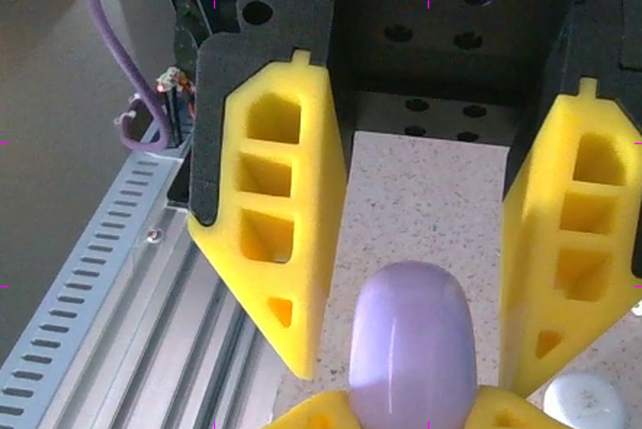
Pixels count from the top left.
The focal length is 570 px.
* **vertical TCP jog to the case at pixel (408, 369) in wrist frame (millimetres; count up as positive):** +17
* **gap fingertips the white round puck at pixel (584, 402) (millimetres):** 287
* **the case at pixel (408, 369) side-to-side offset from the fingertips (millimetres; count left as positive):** +1
